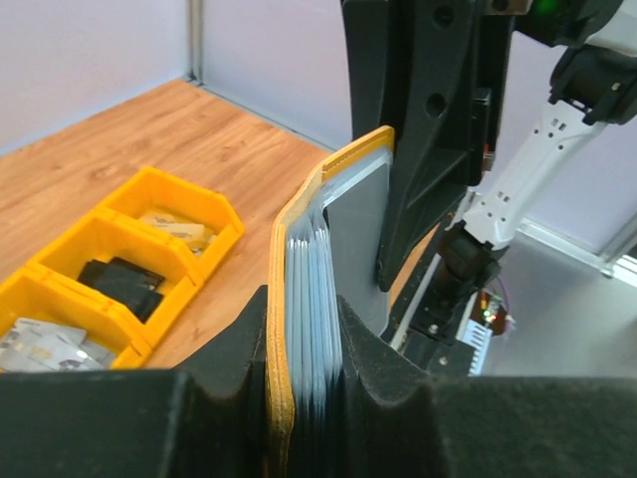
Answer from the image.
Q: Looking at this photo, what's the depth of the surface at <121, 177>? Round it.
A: Close to 0.76 m.
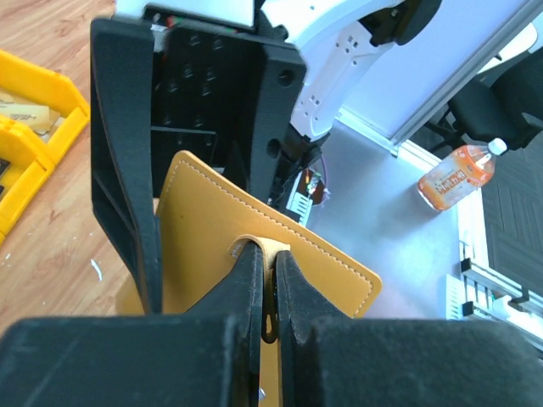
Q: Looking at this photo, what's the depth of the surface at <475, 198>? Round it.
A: Close to 0.98 m.
